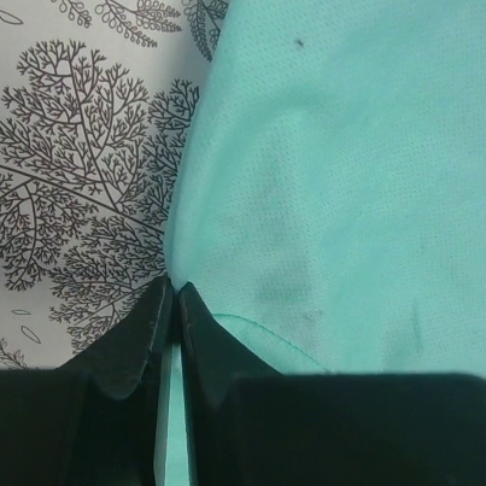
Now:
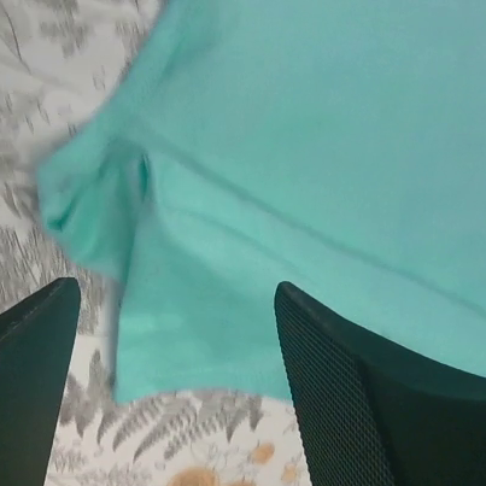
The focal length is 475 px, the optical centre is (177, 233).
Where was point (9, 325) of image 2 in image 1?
on the gripper
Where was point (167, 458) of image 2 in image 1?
hidden
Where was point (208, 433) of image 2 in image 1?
hidden
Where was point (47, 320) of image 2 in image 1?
on the gripper
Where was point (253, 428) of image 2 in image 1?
hidden
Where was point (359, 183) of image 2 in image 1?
out of view
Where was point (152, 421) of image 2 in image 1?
hidden
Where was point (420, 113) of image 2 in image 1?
out of view
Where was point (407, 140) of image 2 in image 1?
out of view
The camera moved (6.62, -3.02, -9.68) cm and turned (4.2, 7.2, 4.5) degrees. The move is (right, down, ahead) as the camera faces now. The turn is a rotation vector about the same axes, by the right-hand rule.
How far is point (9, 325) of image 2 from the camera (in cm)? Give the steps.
In image 1: it moves with the camera, so can't triangulate
Depth ≈ 10.1 cm
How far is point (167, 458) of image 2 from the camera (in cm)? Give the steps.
In image 1: hidden, so can't triangulate
Depth ≈ 31.8 cm
